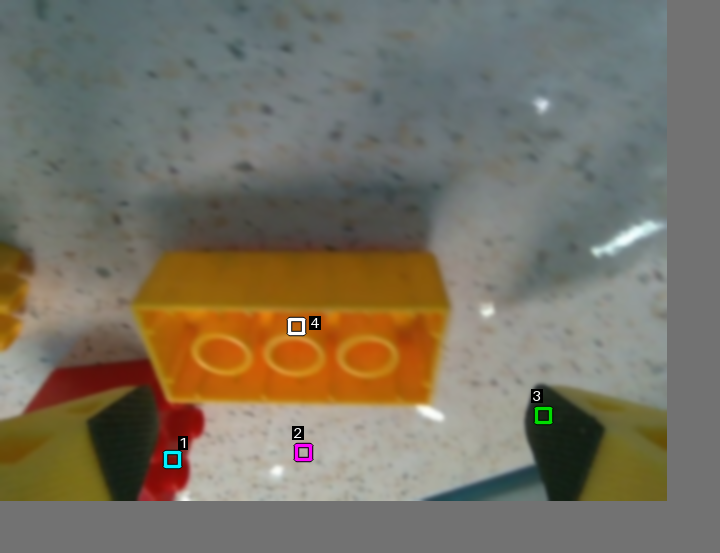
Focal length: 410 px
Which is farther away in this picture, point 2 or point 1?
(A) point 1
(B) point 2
(B) point 2
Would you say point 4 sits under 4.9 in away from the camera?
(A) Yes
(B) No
(A) Yes
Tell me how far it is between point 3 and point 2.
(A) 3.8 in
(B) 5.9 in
(A) 3.8 in
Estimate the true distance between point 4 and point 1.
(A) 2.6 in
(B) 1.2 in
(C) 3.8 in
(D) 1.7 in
(A) 2.6 in
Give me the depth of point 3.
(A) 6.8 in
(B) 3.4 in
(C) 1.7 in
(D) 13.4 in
(B) 3.4 in
